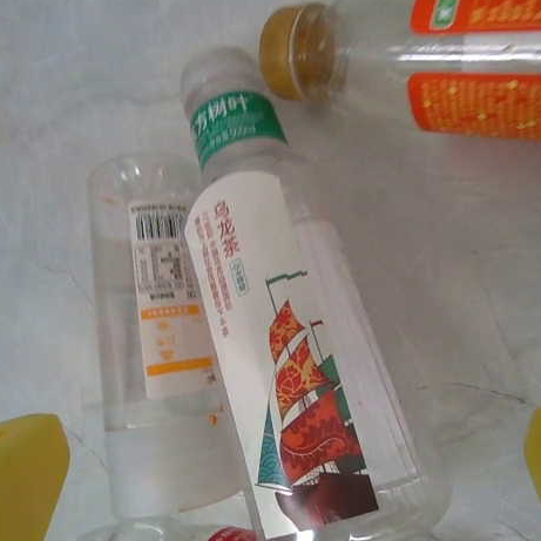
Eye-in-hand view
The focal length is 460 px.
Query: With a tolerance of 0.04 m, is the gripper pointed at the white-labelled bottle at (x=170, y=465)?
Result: no
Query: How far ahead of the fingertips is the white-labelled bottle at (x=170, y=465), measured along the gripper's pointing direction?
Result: 0.055 m
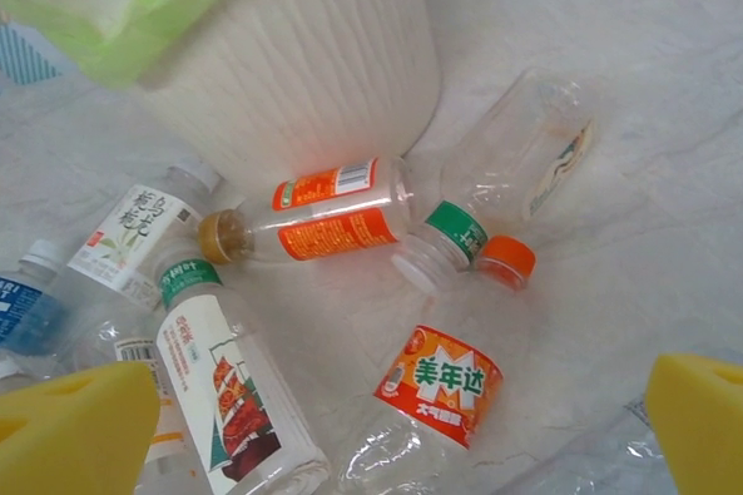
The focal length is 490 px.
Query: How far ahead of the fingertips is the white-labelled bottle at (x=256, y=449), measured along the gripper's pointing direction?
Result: 0.086 m
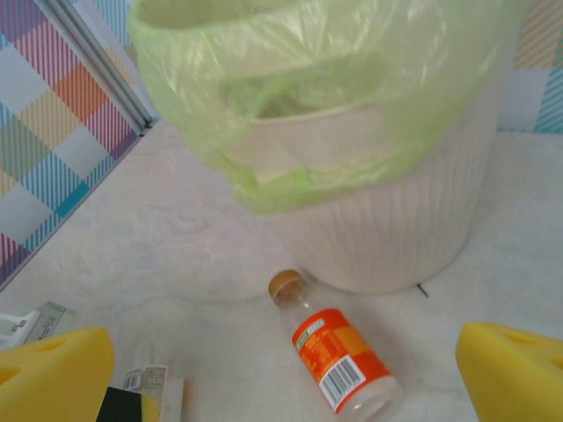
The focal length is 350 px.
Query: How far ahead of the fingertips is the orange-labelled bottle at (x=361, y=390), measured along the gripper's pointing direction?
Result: 0.104 m
